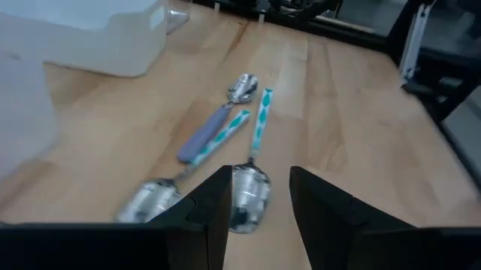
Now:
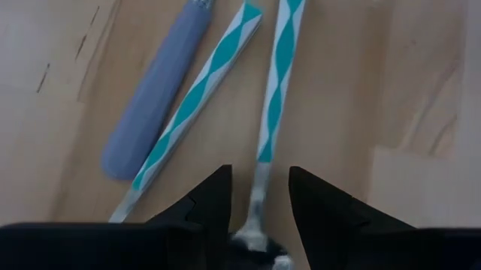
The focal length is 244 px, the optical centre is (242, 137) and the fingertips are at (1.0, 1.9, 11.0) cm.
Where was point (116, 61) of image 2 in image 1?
[186, 124]
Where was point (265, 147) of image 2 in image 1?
[255, 143]
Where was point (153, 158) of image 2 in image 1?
[203, 153]
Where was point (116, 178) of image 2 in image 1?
[182, 162]
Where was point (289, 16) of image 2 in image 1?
[264, 107]
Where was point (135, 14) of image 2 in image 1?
[196, 111]
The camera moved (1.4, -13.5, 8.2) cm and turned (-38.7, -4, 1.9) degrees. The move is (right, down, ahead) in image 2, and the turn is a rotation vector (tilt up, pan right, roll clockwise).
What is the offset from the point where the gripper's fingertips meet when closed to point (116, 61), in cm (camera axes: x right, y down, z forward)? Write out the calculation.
In image 1: (186, 124)
Lens distortion: small
Corrected for the turn = (186, 124) rotated by (38.7, 4, -1.9) degrees = (185, -76)
Disparity in y = -76 − 61 = -137 px
Pixels from centre = -76 − 137 = -213 px
Depth = (focal length × move down − pixels from centre × move ahead) / disparity = (244 × (-13.5) − (-213) × 8.2) / (-137) = (-3294 − (-1746.6)) / (-137) = -1547.4 / (-137) = 11.3 cm
Right of the camera = (x − centre x) × depth / focal length = (116 − 242) × 11.3 / 244 = -5.8 cm
Down from the camera = (y − centre y) × depth / focal length = (61 − 137) × 11.3 / 244 = -3.5 cm
Offset = (right, down, depth) − fingertips = (-5.8, -3.5, 11.3) − (1.0, 1.9, 11.0) = (-6.8, -5.4, 0.3) cm
Would closing now pinch that exact spot? no
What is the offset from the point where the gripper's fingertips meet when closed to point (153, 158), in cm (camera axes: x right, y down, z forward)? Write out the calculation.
In image 1: (203, 153)
Lens distortion: small
Corrected for the turn = (203, 153) rotated by (38.7, 4, -1.9) degrees = (212, -31)
Disparity in y = -31 − 158 = -189 px
Pixels from centre = -31 − 137 = -168 px
Depth = (focal length × move down − pixels from centre × move ahead) / disparity = (244 × (-13.5) − (-168) × 8.2) / (-189) = (-3294 − (-1377.6)) / (-189) = -1916.4 / (-189) = 10.1 cm
Right of the camera = (x − centre x) × depth / focal length = (153 − 242) × 10.1 / 244 = -3.7 cm
Down from the camera = (y − centre y) × depth / focal length = (158 − 137) × 10.1 / 244 = 0.9 cm
Offset = (right, down, depth) − fingertips = (-3.7, 0.9, 10.1) − (1.0, 1.9, 11.0) = (-4.7, -1.0, -0.9) cm
Would closing now pinch that exact spot? maybe
